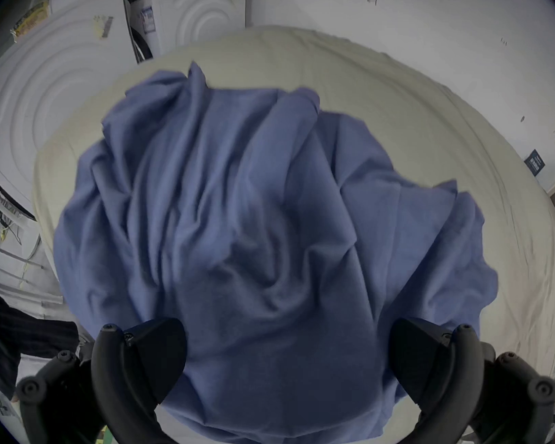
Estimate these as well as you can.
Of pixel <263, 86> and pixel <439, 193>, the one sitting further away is pixel <263, 86>.
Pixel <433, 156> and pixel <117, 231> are 316mm apart.
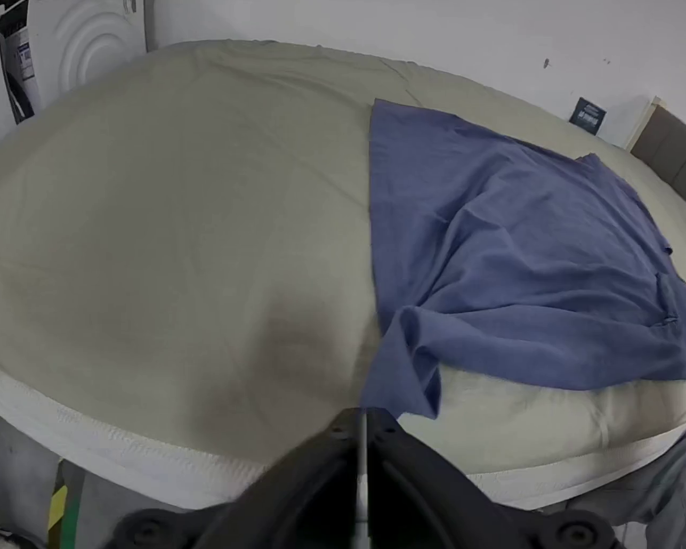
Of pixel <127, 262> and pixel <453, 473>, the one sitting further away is pixel <127, 262>.
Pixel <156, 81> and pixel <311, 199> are 519mm apart.
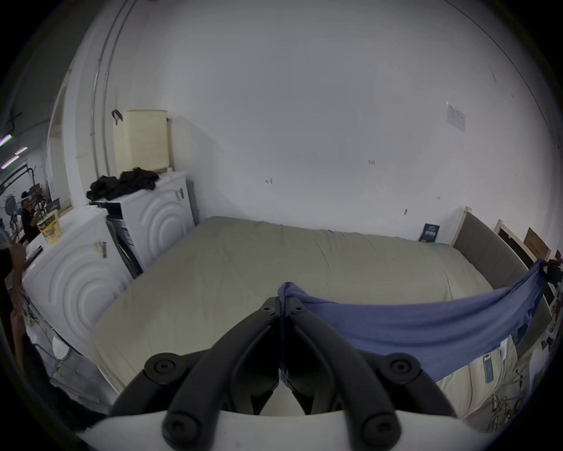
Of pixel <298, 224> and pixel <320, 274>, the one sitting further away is pixel <298, 224>.
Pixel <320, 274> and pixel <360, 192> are 613mm apart.
